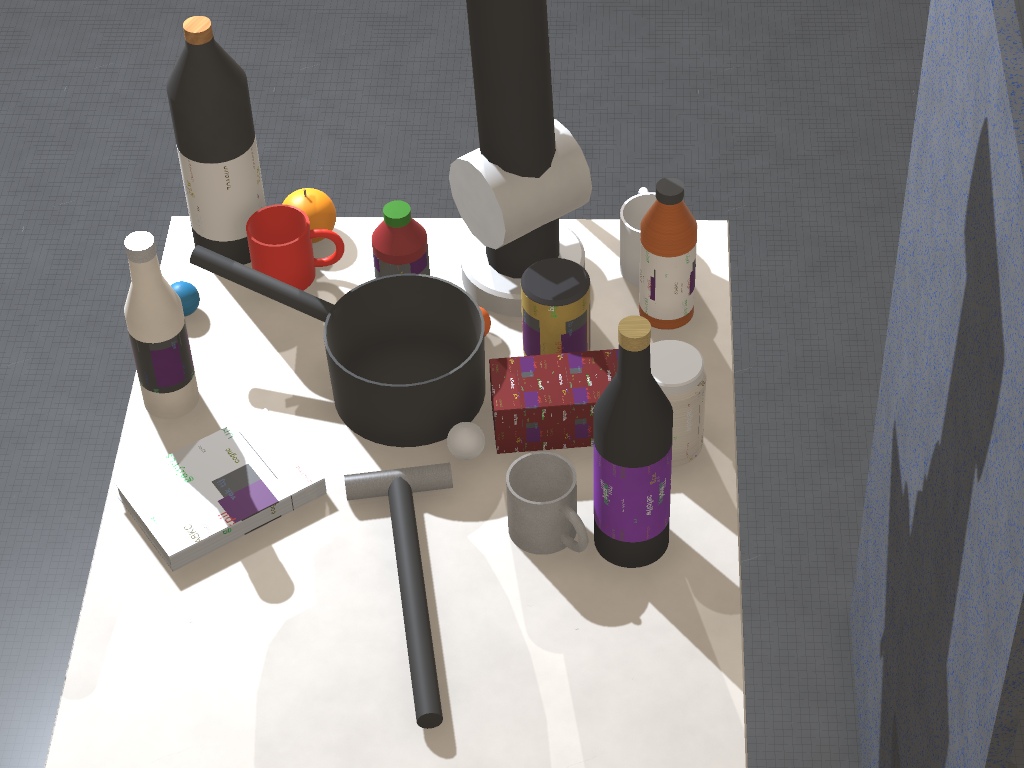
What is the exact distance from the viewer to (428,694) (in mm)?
2053

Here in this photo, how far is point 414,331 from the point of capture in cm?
241.1

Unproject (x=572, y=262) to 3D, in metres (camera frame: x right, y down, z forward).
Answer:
(0.065, -0.130, 2.338)

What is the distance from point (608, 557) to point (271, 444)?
37.9 centimetres

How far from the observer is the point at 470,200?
237.2 centimetres

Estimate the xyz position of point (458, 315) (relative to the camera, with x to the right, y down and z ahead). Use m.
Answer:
(-0.058, -0.074, 2.365)

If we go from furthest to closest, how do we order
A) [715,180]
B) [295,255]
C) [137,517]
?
[715,180] → [295,255] → [137,517]

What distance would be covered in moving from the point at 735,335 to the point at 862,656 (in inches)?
28.64

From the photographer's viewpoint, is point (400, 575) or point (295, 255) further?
point (295, 255)

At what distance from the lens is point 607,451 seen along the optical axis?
81.66 inches

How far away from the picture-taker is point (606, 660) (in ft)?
6.91

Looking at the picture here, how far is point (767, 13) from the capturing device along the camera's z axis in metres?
4.06

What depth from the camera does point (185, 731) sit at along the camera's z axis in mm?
2062

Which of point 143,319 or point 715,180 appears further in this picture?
point 715,180

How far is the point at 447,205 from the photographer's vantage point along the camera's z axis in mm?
3714

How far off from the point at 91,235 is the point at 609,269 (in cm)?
145.8

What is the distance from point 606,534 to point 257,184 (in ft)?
2.00
